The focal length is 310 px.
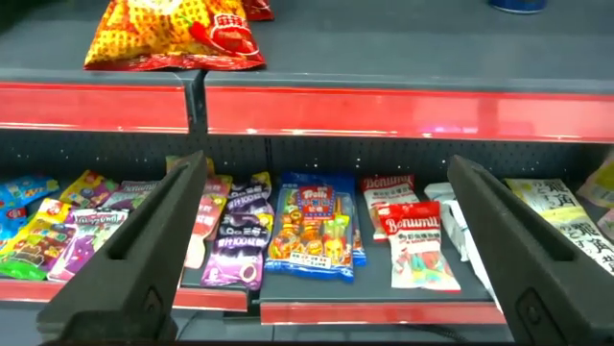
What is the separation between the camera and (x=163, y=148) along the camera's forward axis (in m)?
0.65

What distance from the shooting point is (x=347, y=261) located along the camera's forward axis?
1.753 feet

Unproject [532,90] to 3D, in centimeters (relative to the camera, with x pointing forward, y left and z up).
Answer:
(24.5, -17.5, 7.1)

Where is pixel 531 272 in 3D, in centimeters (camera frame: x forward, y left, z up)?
(8.4, -5.9, -2.4)

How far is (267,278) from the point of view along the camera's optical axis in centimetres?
54.3

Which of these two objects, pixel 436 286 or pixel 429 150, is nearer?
pixel 436 286

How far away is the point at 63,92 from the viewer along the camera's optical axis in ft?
0.85

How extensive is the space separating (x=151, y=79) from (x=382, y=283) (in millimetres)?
457

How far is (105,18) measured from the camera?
24.3 cm

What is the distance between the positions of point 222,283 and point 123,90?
1.183ft

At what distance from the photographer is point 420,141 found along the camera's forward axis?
62.9 centimetres

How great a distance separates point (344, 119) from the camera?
25.3 cm

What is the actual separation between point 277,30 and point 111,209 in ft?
1.57

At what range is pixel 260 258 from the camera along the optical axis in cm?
54.8

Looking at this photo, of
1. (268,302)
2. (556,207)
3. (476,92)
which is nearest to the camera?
(476,92)

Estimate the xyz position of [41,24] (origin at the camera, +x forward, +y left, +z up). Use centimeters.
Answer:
(34.1, 28.6, 17.0)

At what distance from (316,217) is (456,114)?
14.59 inches

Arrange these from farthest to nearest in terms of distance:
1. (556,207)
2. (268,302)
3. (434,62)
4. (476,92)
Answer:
(556,207) → (268,302) → (434,62) → (476,92)

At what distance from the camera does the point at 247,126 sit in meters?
0.26

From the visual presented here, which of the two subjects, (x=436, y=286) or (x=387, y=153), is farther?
(x=387, y=153)

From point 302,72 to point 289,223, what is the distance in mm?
357

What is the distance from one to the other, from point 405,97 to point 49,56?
0.31 m

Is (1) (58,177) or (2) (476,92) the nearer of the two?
(2) (476,92)
